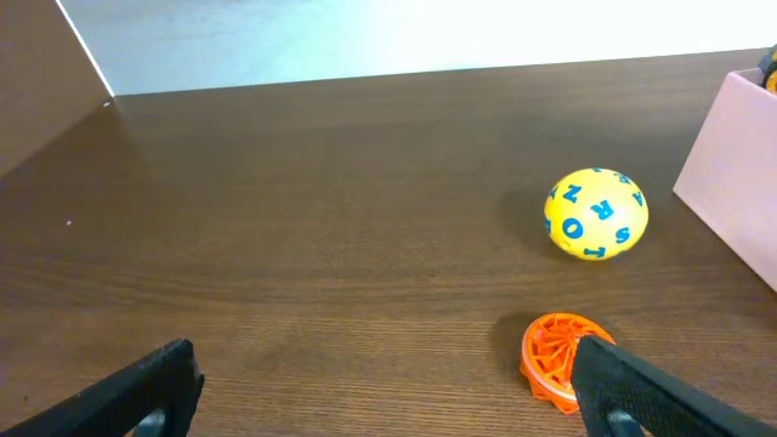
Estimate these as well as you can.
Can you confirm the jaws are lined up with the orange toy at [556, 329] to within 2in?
No
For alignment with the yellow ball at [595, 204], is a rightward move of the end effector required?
Yes
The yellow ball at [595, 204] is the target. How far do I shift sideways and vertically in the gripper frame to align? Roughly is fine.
Right by 13cm, down by 3cm
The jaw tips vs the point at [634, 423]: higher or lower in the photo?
Higher
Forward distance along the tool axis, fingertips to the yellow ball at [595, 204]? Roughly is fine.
16cm
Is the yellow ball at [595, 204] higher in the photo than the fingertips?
Yes
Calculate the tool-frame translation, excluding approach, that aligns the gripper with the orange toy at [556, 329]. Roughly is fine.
Right by 10cm, down by 8cm
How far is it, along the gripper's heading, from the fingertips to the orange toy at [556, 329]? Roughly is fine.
11cm
